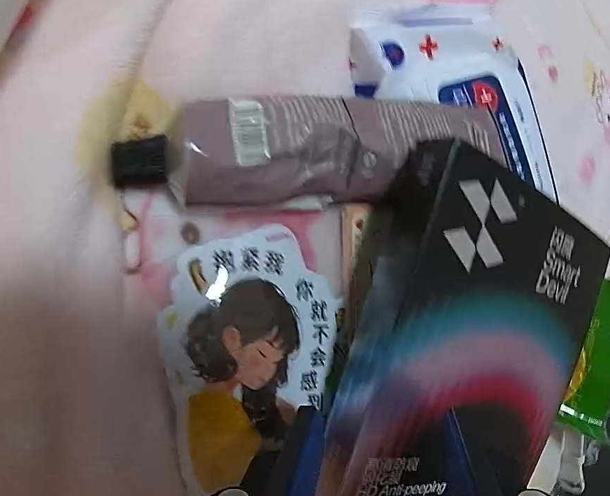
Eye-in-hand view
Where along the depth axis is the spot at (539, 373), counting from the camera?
5.4 in

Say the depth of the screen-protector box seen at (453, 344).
4.7 in

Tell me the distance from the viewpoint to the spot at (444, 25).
6.6 in

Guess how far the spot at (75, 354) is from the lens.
3.8 in

